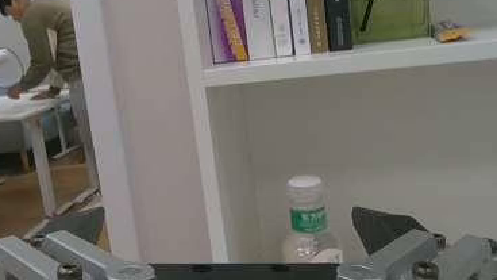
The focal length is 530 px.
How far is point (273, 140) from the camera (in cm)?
82.9
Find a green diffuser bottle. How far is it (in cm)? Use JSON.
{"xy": [403, 7], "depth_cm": 63.5}
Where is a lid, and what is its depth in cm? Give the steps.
Location: (303, 188)
Opposite edges: (288, 190), (322, 190)
Size in pixels = 322 - 288 = 34 px
Physical size ≈ 3.8 cm
Distance from the camera = focal length · physical size / size in pixels = 530 · 3.8 / 34 = 59.2 cm
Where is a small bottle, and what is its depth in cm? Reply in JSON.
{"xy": [309, 244], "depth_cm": 60.7}
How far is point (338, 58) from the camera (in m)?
0.549
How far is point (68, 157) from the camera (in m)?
4.928
